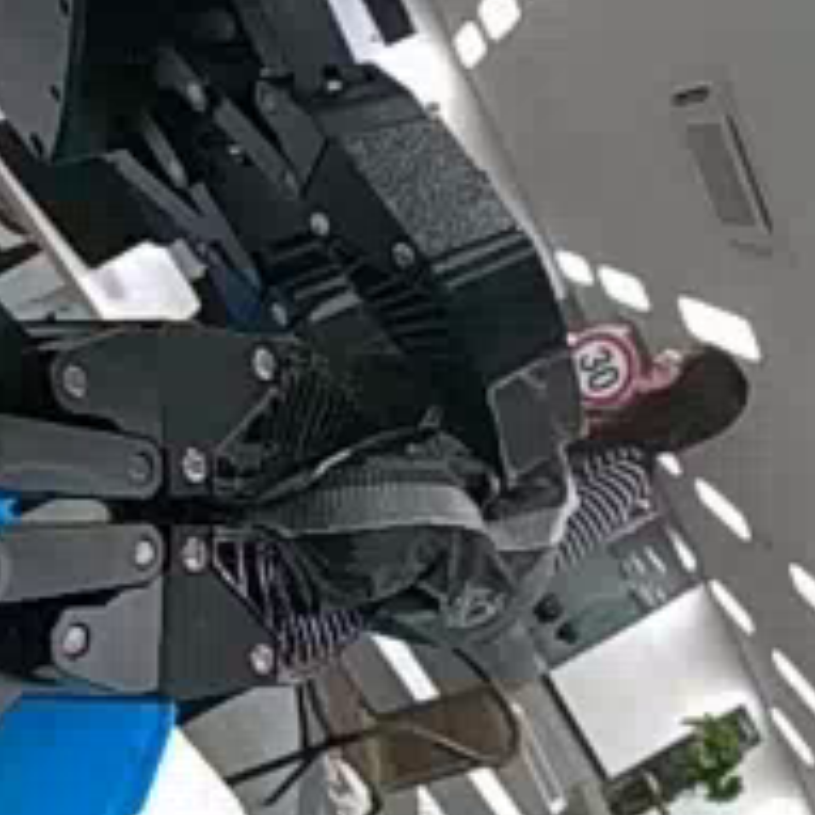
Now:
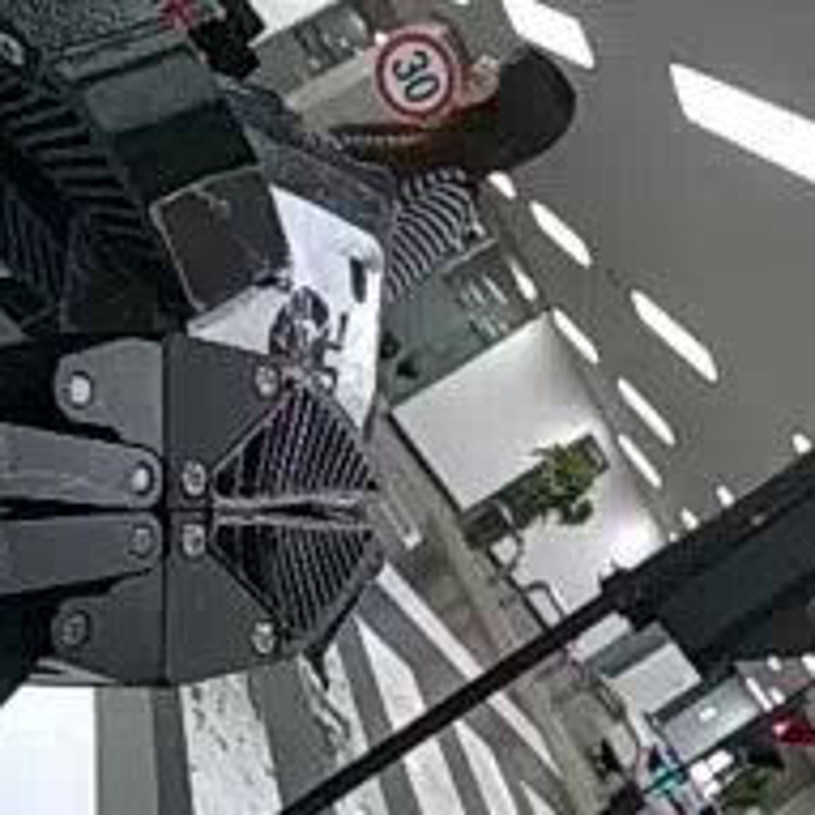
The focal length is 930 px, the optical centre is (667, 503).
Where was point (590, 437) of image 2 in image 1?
[743, 709]
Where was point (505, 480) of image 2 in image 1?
[654, 748]
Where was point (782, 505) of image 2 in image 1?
out of view
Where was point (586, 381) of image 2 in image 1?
[741, 653]
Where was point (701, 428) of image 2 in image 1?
out of view
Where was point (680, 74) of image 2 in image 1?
out of view
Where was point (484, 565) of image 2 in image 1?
out of view
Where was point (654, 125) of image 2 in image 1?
out of view
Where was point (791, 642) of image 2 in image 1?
out of view
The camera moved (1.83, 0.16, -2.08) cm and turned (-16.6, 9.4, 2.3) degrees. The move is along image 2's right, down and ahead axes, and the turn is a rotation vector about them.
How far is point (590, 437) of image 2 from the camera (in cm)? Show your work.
In image 1: (743, 709)
Lens distortion: small
Corrected for the turn = (743, 709) rotated by (16.6, -9.4, -2.3) degrees = (592, 436)
Parallax in x = 592 − 590 = 2 px, too small to triangulate
Depth ≈ 755.3 cm
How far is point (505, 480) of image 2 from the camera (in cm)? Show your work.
In image 1: (654, 748)
Lens distortion: small
Corrected for the turn = (654, 748) rotated by (16.6, -9.4, -2.3) degrees = (506, 478)
Parallax in y = 478 − 480 = -2 px, too small to triangulate
Depth ≈ 758.1 cm
